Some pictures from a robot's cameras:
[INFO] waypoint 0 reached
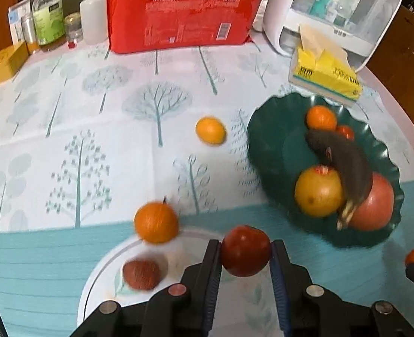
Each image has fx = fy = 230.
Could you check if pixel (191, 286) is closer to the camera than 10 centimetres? yep
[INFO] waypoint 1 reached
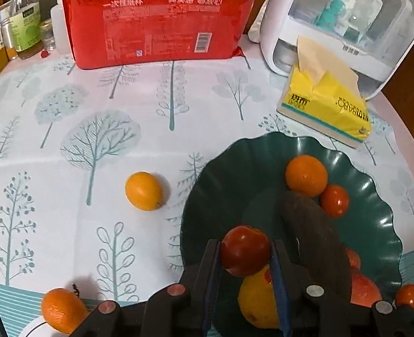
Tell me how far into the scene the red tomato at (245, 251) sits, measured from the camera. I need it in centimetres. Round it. around 11 centimetres
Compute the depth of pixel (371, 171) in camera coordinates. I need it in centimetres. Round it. around 28 centimetres
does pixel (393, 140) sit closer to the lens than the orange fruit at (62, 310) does nope
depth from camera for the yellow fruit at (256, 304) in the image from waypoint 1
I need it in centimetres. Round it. around 13 centimetres
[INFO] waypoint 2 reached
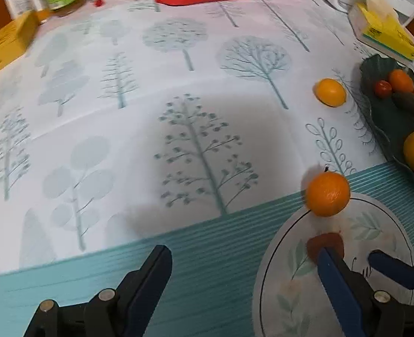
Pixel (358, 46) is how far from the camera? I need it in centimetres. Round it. around 30 centimetres
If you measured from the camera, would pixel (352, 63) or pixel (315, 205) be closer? pixel (315, 205)
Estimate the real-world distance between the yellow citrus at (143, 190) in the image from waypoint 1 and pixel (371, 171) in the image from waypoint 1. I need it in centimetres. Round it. around 31 centimetres
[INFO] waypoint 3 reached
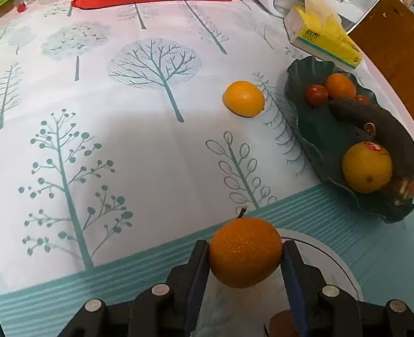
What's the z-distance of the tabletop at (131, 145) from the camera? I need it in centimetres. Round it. around 17 centimetres
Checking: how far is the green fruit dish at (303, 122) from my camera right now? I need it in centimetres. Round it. around 20 centimetres
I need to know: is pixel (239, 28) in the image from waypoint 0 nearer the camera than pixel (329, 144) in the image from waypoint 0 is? nope
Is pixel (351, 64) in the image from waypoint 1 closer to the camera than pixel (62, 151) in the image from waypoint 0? nope
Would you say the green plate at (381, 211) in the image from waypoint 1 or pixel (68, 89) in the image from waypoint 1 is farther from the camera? pixel (68, 89) in the image from waypoint 1
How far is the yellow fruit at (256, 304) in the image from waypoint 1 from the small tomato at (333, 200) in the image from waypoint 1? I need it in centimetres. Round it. around 13 centimetres
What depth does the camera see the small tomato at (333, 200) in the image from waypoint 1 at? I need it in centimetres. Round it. around 20 centimetres
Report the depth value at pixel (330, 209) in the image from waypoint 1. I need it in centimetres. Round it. around 20 centimetres
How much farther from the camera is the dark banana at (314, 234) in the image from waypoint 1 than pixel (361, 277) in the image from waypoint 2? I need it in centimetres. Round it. 7 centimetres
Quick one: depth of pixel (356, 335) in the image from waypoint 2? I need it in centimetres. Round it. around 5 centimetres
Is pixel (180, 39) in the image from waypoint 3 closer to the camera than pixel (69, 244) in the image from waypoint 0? nope
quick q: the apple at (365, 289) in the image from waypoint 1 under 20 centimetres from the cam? yep
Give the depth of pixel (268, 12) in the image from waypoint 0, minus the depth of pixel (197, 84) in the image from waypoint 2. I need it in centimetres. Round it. 18 centimetres
